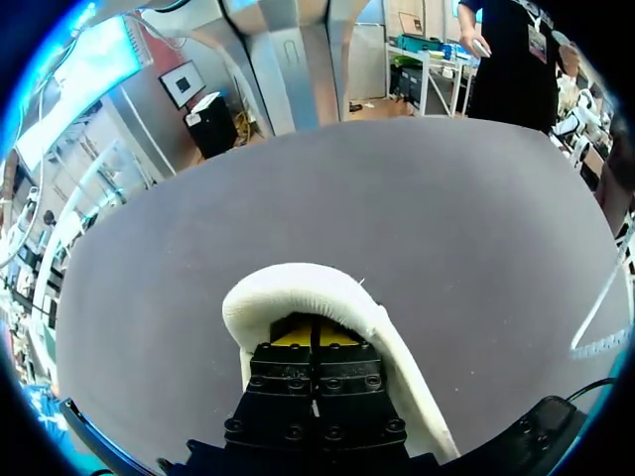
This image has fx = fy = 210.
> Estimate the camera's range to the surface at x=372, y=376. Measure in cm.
Approximately 6.1 cm
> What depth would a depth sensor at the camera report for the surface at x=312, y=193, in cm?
Approximately 23.9 cm
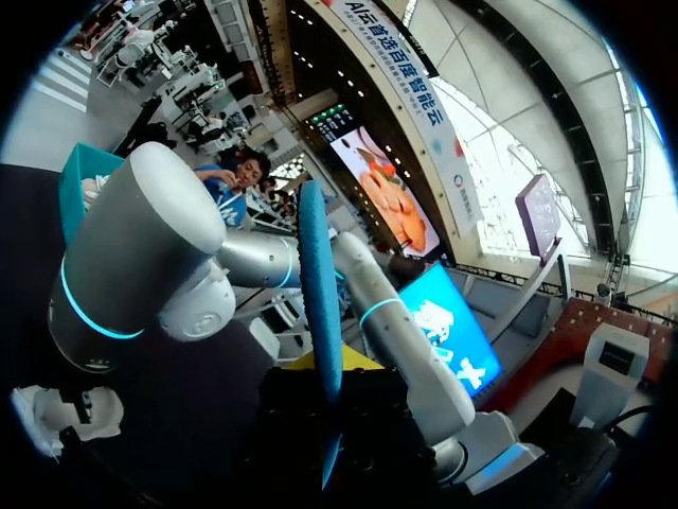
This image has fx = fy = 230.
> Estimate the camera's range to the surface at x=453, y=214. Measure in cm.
Approximately 559.7 cm
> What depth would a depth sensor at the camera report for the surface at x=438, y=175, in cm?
Approximately 538.0 cm
